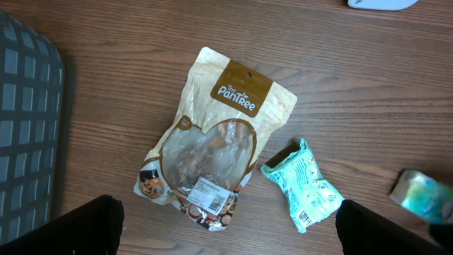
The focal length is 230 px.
(1) Which way do you shift the gripper sideways to widen the gap between it and the grey basket at (x=32, y=68)?
Solution: right
(2) which way does the teal packet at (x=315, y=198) move in the image to get to the grey basket at (x=32, y=68), up or down?
Solution: up
(3) If the teal packet were picked up and set down at the grey basket at (x=32, y=68), which way would it have moved across the image: left or right?
Solution: left
(4) State whether the fingertips appear to the right or left of the tan Pantree snack bag at (x=236, y=105) in the image.
Solution: left
(5) Assuming the tan Pantree snack bag at (x=236, y=105) stays put, should the teal packet be carried down or up in the picture to reach it?
Solution: up
